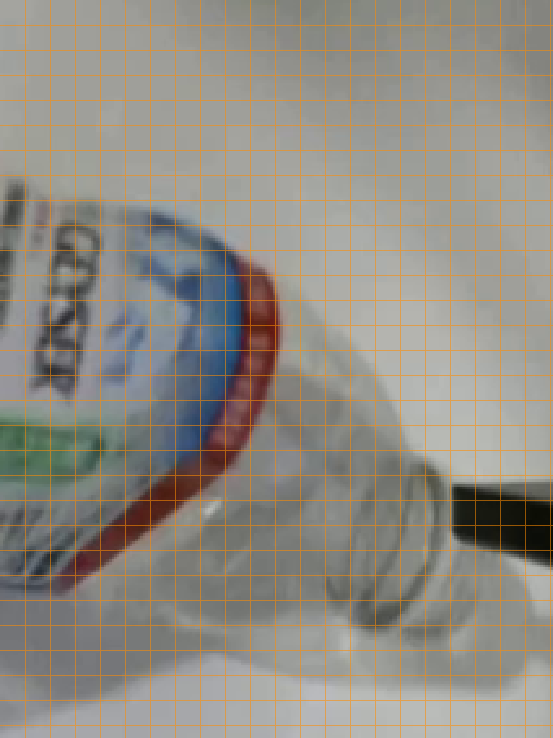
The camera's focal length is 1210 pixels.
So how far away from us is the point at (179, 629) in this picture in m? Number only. 0.218
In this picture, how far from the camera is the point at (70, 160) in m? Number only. 0.187
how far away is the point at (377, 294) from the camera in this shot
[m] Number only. 0.211
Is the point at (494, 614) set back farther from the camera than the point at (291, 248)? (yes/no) Yes
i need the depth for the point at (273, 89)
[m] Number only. 0.194
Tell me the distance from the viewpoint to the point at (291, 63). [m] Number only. 0.193
